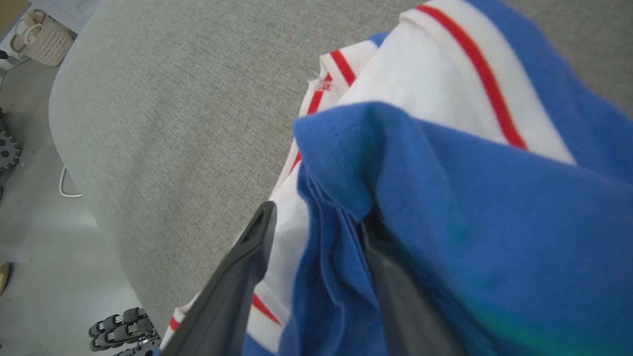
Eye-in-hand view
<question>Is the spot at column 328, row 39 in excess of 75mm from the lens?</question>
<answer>yes</answer>
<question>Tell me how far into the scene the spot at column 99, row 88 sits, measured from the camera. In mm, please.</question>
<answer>195mm</answer>
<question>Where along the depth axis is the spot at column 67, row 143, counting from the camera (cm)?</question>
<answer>20.6cm</answer>
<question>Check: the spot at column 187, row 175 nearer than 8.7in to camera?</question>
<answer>yes</answer>
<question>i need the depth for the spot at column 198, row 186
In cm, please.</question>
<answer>14.0cm</answer>
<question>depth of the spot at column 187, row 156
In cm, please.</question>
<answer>14.6cm</answer>
